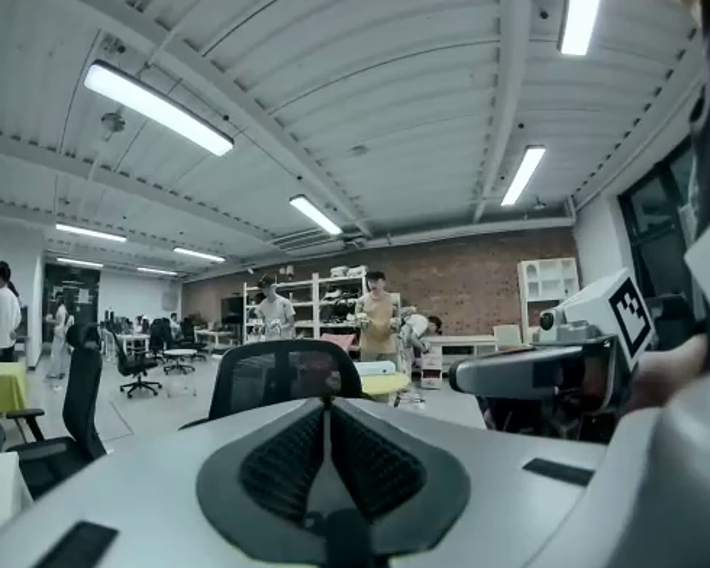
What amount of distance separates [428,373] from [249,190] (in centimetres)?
392.4

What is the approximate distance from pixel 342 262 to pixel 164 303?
519.9 cm

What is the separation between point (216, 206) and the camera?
3.020m

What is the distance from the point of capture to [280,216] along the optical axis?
12.137ft

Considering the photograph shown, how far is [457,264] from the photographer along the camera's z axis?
4095mm

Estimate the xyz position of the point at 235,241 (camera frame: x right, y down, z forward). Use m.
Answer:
(-2.693, -0.998, 4.489)

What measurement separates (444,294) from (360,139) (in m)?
3.091

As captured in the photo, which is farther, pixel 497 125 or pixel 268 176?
pixel 268 176

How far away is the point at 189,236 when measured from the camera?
3.916m

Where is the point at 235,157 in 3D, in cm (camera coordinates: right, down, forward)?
(-131.6, -146.9, 207.2)

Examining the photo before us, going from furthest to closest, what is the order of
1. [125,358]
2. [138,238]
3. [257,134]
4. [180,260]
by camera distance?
[180,260] > [138,238] > [125,358] > [257,134]

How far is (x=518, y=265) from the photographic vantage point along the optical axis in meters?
3.714

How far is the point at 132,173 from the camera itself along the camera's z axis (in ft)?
5.764

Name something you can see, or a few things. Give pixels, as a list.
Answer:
- dark strap (351, 548)

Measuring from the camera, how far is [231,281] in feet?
17.049

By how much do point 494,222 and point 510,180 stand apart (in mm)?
1395

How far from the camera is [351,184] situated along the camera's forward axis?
116.38 inches

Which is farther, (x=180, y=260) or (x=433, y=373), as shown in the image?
(x=180, y=260)
